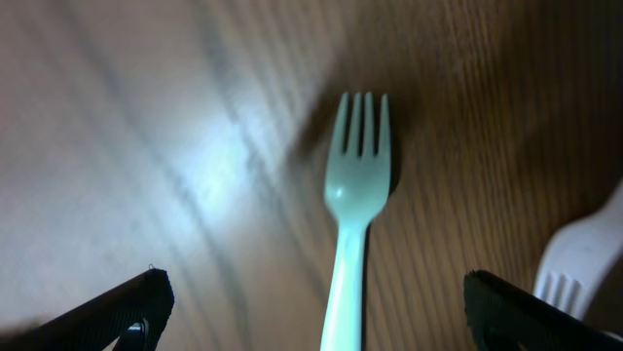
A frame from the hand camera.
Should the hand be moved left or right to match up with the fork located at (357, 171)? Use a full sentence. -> The fork located at (357, 171) is positioned to the gripper's right.
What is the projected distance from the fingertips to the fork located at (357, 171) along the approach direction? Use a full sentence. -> The approach depth from the fingertips to the fork located at (357, 171) is about 0.046 m.
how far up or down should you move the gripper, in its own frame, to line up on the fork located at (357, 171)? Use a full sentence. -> In the gripper's frame, the fork located at (357, 171) sits relative to its pointing line, up or down, at 0.017 m up.
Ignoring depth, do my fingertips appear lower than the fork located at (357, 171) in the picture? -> Yes.
